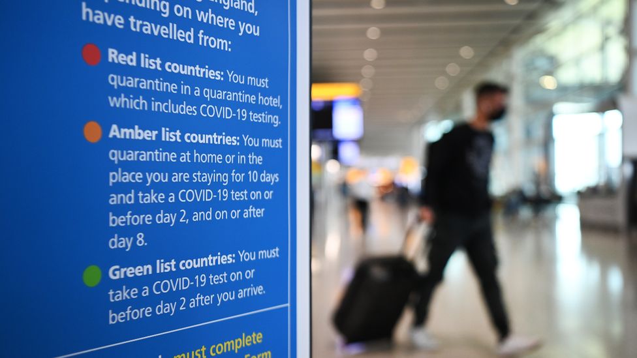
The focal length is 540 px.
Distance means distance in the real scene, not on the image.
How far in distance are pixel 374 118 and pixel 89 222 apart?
39792mm

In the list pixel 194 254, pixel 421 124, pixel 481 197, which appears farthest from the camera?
pixel 421 124

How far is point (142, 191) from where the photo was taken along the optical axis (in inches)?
43.4

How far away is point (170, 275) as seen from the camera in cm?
116

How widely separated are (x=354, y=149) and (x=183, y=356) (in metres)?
19.0

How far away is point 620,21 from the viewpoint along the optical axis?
575 inches

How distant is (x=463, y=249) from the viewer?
3.93m

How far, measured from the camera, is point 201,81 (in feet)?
3.98

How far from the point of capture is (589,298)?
17.0 feet

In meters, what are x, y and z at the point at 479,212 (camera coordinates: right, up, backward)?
(1.09, -0.23, -3.68)

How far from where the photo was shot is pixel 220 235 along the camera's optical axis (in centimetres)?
124

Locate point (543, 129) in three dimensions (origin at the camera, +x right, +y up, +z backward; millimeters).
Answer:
(8512, 1872, -20484)

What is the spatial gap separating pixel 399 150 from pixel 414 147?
49.7 feet

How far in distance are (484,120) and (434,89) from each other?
25.1 meters

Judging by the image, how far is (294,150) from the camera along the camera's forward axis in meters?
1.40

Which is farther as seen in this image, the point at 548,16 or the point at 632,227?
the point at 548,16

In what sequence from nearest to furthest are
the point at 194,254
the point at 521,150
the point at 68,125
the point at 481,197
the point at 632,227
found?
1. the point at 68,125
2. the point at 194,254
3. the point at 481,197
4. the point at 632,227
5. the point at 521,150

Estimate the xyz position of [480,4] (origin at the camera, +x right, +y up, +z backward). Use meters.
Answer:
(4.27, 4.59, -14.28)

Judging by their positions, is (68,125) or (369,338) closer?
(68,125)

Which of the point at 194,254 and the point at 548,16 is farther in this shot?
the point at 548,16

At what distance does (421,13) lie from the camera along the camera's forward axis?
14.9 m

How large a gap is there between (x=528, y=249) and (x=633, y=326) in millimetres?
5379

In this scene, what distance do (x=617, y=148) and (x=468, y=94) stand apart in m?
14.2
